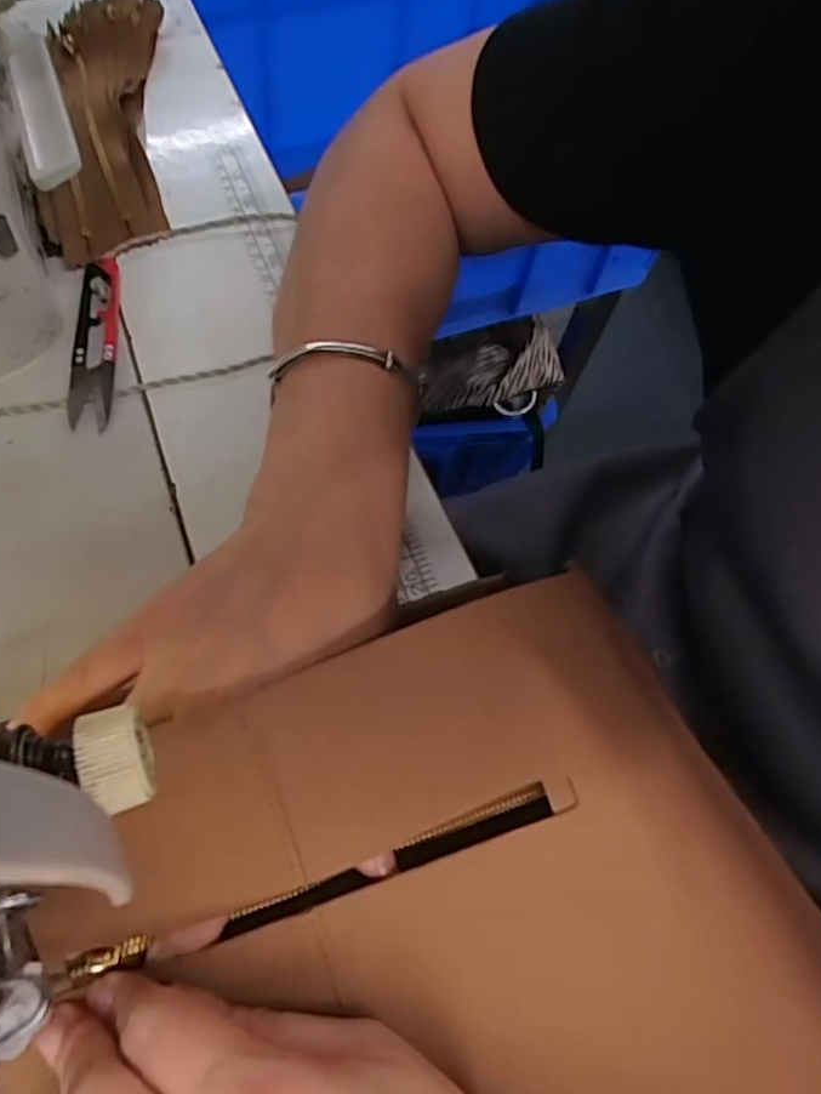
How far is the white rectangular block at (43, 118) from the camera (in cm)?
34.6
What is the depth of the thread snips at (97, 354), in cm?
35.2
